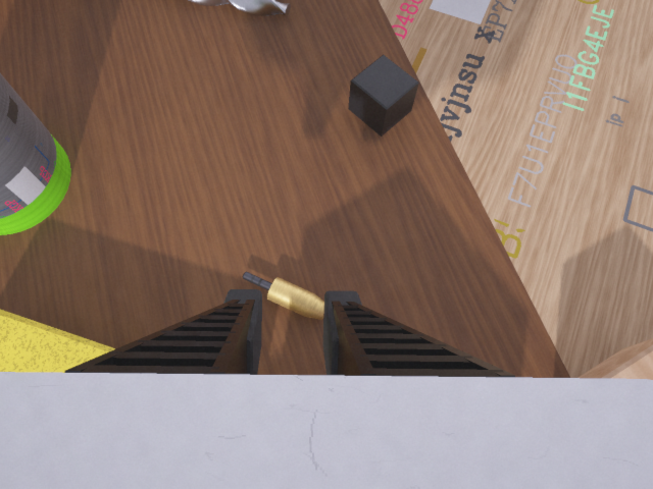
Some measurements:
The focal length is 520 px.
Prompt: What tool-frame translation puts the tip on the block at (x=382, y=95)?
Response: The arm brings its fingertips to the block at (x=382, y=95) by translating the gripper 1.6 in right, 2.6 in up and 4.2 in forward.

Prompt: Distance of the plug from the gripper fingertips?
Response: The separation between the fingertips and the plug measures 2.7 in.

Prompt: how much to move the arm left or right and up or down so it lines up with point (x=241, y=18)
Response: The end effector points straight at point (x=241, y=18) after shifting 1.1 in left and 4.2 in up.

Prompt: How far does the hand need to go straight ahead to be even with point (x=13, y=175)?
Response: Measured along the approach axis, the fingertips are short of point (x=13, y=175) by 3.0 in.

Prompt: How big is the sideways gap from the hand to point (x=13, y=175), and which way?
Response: To line the gripper up with point (x=13, y=175), it needs to move 4.4 in left.

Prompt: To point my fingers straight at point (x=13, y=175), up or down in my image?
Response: For the jaws to point directly at point (x=13, y=175), the camera frame direction is up.

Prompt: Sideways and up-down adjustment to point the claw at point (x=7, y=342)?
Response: In the plane perpendicular to the gripper's axis, the tool must move to align with point (x=7, y=342) by 4.1 in left and 0.9 in down.

